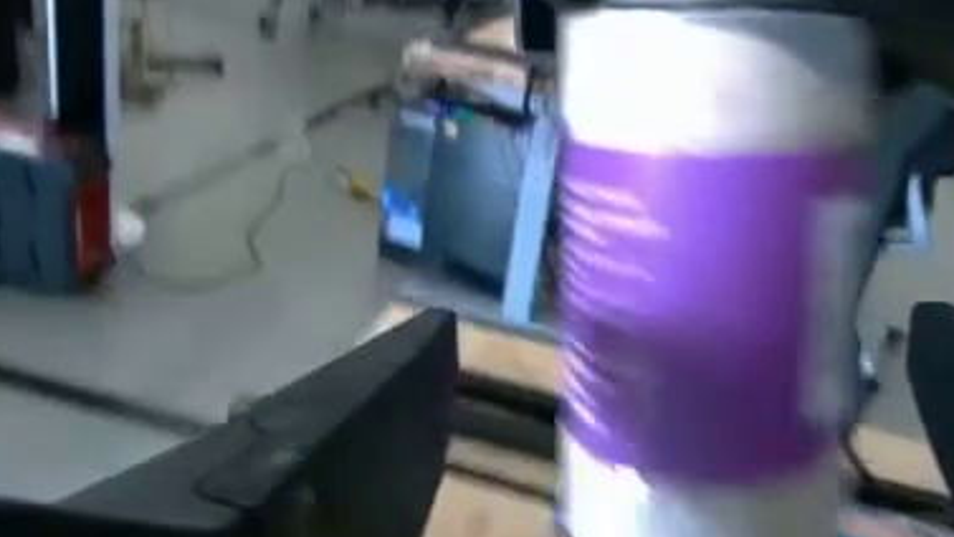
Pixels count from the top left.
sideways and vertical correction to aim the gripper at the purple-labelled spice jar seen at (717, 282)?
0.006 meters to the right / 0.005 meters up
